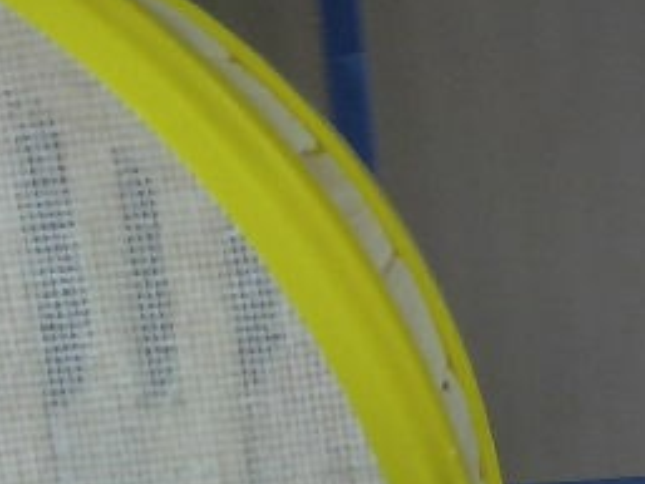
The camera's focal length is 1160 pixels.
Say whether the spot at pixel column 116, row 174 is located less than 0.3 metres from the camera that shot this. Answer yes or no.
Yes
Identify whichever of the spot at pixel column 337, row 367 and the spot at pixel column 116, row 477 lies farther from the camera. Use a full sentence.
Of the pair the spot at pixel column 337, row 367 and the spot at pixel column 116, row 477, the one farther out is the spot at pixel column 116, row 477.
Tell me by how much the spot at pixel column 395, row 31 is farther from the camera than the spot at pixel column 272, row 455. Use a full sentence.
Compared with the spot at pixel column 272, row 455, the spot at pixel column 395, row 31 is farther from the lens by 0.102 metres.
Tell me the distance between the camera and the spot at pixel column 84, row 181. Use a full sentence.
The camera sees the spot at pixel column 84, row 181 at a depth of 0.183 metres.
